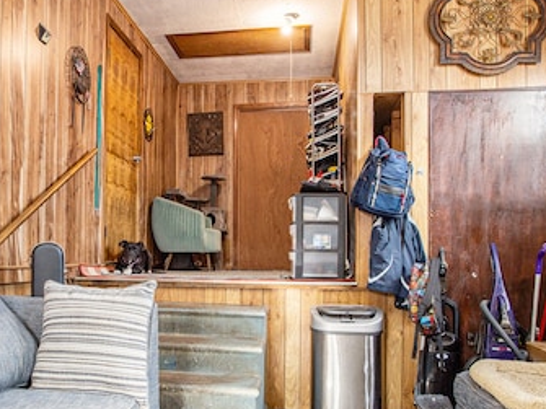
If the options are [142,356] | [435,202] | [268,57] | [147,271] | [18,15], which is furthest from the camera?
[268,57]

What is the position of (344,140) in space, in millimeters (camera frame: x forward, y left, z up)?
(4926, -644, 580)

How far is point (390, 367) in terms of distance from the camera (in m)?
3.50

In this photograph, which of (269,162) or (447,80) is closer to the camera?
(447,80)

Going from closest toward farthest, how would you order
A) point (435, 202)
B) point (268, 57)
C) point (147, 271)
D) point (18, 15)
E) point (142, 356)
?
1. point (142, 356)
2. point (18, 15)
3. point (435, 202)
4. point (147, 271)
5. point (268, 57)

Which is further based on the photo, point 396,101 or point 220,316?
point 396,101

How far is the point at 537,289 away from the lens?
336cm

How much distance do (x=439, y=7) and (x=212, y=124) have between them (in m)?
3.75

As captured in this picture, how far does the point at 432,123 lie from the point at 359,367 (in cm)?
175

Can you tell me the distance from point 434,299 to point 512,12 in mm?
2094

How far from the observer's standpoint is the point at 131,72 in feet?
16.8

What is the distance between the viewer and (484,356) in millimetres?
3191

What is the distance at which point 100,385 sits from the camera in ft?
6.15

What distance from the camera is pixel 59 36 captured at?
3.55 metres

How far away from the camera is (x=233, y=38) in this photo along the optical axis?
18.5 ft

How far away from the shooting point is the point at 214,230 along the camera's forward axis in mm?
5739

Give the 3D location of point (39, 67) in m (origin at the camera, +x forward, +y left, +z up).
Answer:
(3.24, 1.55, 0.91)

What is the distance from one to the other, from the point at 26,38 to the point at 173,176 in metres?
3.74

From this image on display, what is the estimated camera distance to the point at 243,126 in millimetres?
7032

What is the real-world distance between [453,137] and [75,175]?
2749mm

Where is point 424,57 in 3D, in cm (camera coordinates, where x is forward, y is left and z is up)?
(376, -102, 100)

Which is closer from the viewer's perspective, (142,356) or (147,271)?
(142,356)

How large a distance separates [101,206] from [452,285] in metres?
2.84
